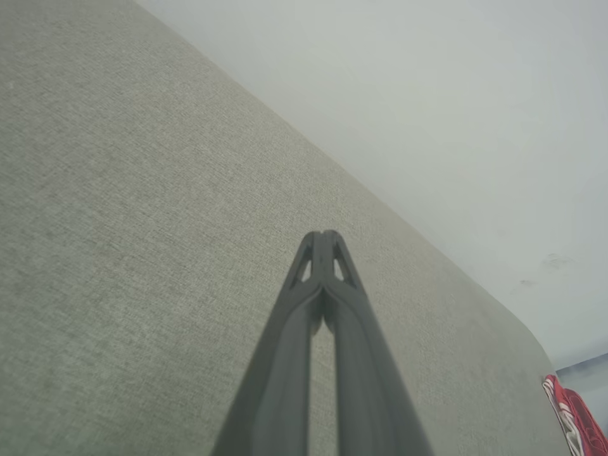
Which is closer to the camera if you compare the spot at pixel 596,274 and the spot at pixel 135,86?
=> Pretty sure it's the spot at pixel 135,86.
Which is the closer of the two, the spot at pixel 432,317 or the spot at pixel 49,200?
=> The spot at pixel 49,200, it seems.
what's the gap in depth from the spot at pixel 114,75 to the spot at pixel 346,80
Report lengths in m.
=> The gap is 0.311 meters.
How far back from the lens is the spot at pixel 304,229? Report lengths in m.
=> It's roughly 0.296 meters from the lens.
